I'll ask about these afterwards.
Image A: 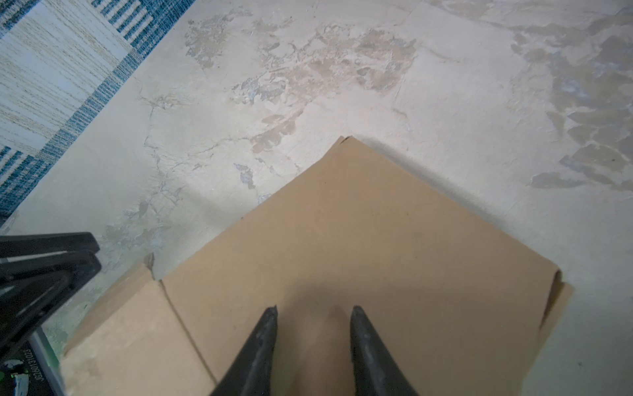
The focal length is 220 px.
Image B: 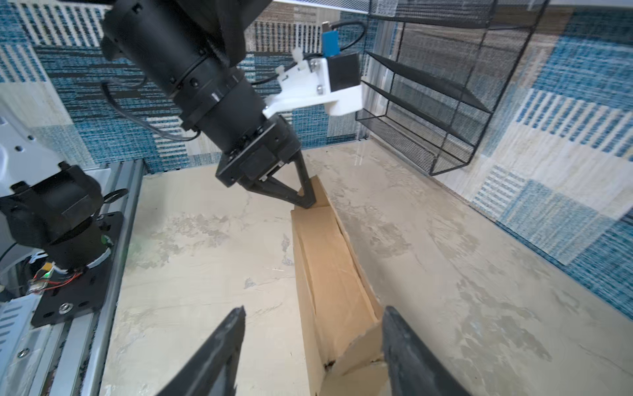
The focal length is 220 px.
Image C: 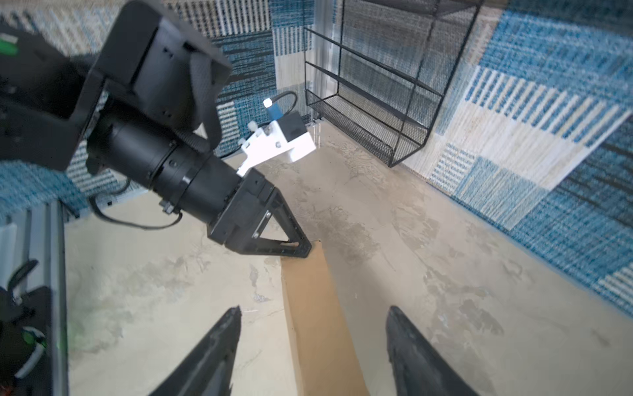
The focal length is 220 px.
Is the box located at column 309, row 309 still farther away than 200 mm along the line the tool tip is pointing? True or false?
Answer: false
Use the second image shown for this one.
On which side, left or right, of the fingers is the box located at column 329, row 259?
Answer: right
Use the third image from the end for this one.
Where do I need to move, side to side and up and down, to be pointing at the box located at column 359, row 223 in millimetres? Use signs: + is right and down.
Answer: (+29, -15)
